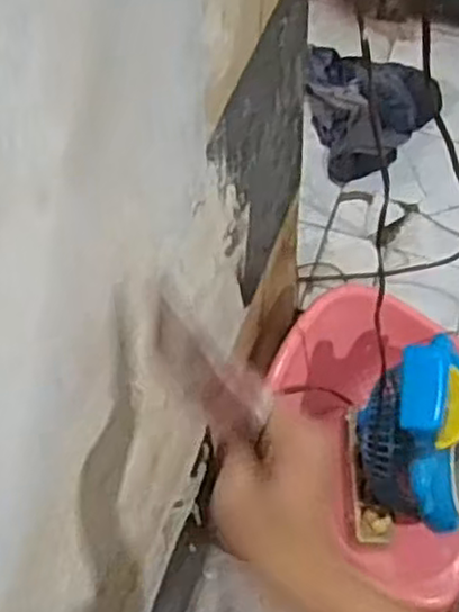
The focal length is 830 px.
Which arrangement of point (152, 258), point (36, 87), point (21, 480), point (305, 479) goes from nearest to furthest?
1. point (36, 87)
2. point (21, 480)
3. point (152, 258)
4. point (305, 479)

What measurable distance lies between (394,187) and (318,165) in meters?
0.16

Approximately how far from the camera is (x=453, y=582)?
3.533ft

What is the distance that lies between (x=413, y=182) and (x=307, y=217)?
22.7 cm

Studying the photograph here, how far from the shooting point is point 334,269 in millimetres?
1531

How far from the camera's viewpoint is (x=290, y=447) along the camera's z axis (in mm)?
1076

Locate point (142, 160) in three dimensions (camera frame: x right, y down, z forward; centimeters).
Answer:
(-5.3, -8.9, 50.3)

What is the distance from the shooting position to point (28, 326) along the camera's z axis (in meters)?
0.42

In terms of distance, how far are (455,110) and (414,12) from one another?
24.3 centimetres

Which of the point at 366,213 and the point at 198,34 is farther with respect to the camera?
the point at 366,213

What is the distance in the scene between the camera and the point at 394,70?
1.66m

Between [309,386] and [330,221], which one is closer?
[309,386]

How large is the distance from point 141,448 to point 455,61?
1.25 m

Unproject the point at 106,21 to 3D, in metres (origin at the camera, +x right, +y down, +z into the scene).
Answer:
(-0.059, -0.136, 0.392)

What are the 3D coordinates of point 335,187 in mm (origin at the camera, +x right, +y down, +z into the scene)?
(210, -235, 1613)

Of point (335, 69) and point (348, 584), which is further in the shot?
point (335, 69)

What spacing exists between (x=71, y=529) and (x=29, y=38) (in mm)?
375

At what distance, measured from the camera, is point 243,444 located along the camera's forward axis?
48.1 cm

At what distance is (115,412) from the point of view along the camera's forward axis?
0.61 meters

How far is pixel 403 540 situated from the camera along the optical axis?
107.7cm

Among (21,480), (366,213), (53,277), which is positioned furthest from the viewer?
(366,213)

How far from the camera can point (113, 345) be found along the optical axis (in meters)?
0.56

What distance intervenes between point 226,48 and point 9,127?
29.4 cm
